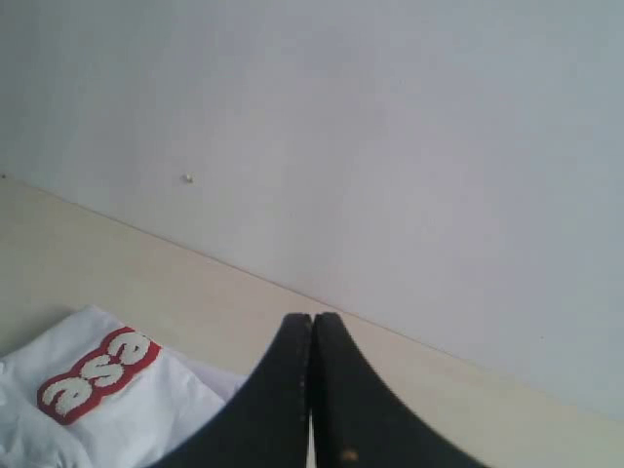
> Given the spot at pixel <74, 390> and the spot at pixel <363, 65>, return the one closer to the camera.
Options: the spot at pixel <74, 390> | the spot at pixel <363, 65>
the spot at pixel <74, 390>
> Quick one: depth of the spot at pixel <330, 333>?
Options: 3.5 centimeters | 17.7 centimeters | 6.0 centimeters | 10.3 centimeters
10.3 centimeters
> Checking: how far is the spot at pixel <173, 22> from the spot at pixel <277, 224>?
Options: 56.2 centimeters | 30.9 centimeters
30.9 centimeters
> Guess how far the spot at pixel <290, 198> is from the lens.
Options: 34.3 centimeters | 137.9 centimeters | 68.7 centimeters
68.7 centimeters
